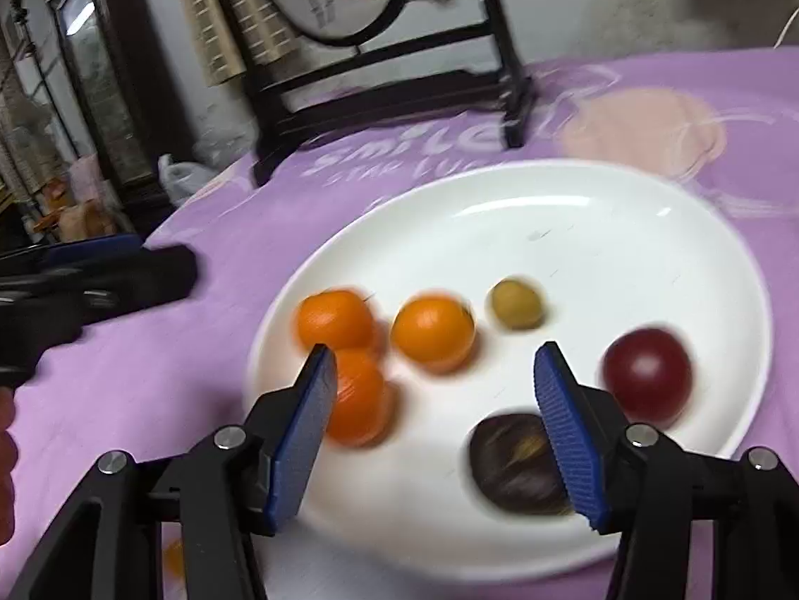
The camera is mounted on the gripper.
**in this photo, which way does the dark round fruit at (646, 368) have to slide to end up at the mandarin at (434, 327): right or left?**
left

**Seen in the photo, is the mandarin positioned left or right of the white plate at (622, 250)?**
left

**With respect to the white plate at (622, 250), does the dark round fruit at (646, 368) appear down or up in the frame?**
down

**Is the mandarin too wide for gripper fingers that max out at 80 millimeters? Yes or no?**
no

